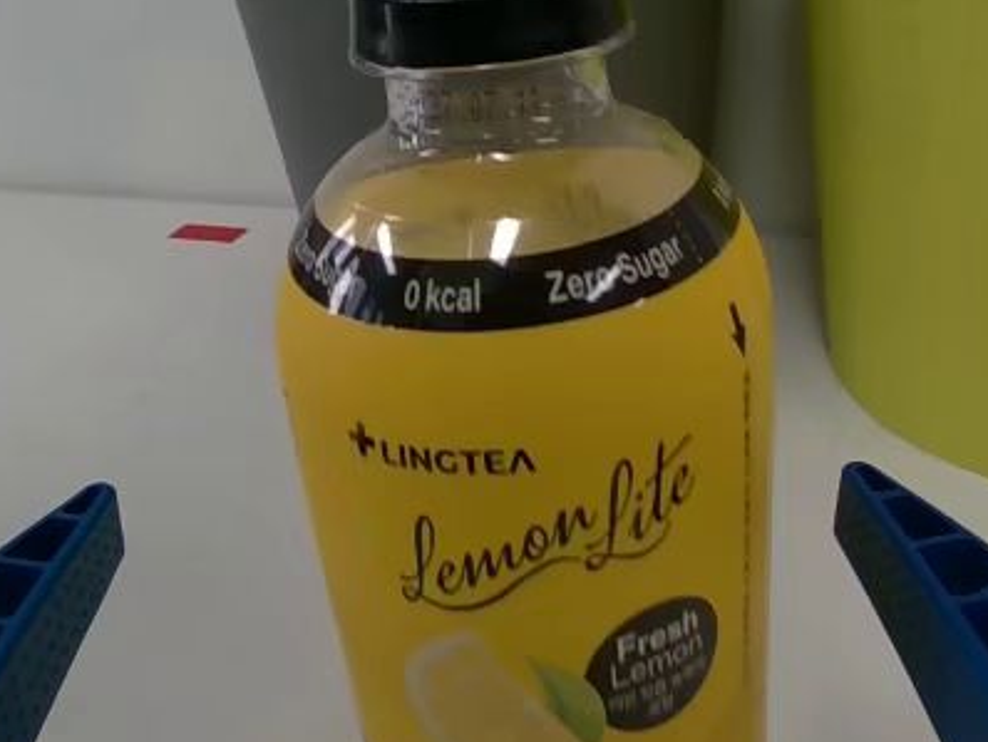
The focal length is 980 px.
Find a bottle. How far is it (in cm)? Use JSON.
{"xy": [529, 542], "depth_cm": 10.3}
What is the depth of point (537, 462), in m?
0.099
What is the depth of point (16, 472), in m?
0.366
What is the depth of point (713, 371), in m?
0.104
